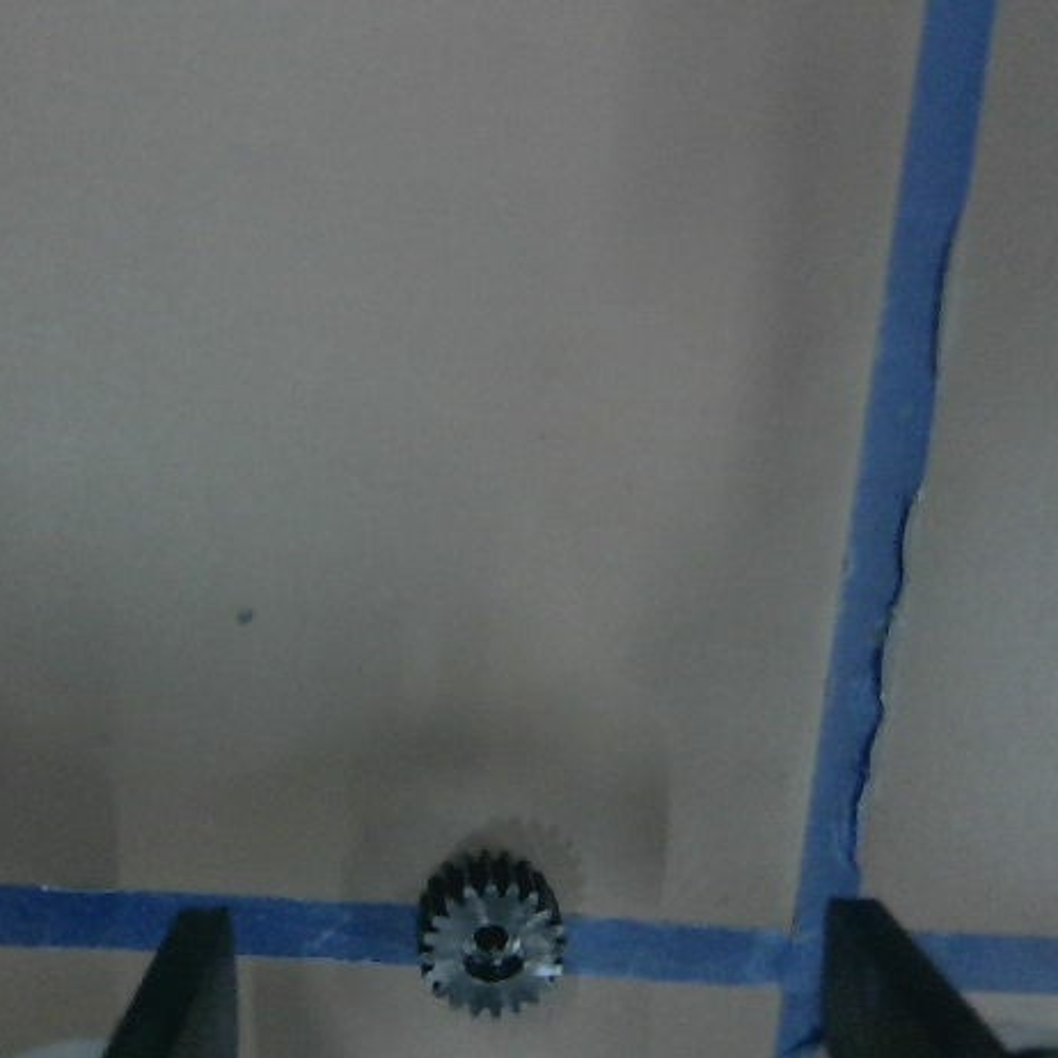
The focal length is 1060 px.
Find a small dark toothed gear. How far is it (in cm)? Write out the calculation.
Position in the image: (493, 940)
Endpoints: (492, 855), (492, 1013)
Size in pixels = 1013 − 855 = 158 px
True size ≈ 2.4 cm
Distance from the camera = focal length × true size ÷ size in pixels = 1060 × 2.4 ÷ 158 = 16.1 cm
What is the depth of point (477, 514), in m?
0.156
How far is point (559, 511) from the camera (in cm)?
15.6
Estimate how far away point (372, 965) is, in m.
0.168
